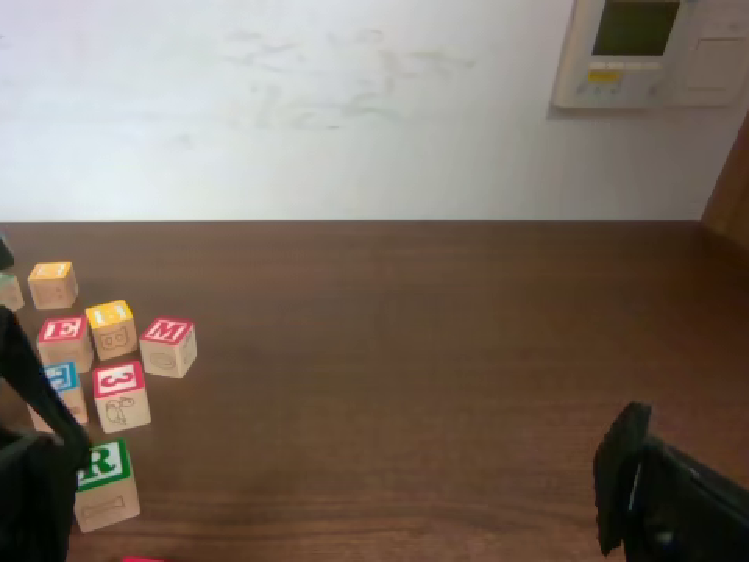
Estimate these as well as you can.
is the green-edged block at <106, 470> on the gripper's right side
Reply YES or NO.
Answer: NO
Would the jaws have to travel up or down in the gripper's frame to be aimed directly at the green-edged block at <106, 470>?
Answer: down
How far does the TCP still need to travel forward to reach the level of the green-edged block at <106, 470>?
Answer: 4.9 in
